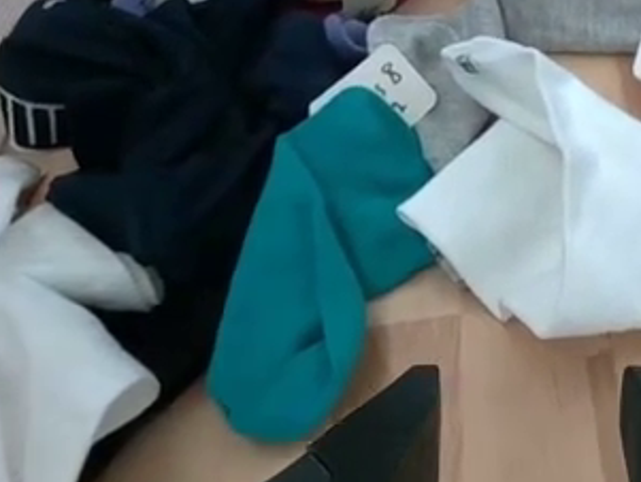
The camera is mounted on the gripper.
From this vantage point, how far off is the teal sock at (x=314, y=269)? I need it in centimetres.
26.4 cm
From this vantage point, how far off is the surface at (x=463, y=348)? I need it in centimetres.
24.1 cm
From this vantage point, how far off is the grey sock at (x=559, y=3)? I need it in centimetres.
32.3 cm
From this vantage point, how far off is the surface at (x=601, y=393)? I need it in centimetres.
20.9 cm
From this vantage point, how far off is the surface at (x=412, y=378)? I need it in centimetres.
10.0 cm
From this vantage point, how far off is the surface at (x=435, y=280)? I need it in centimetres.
26.7 cm
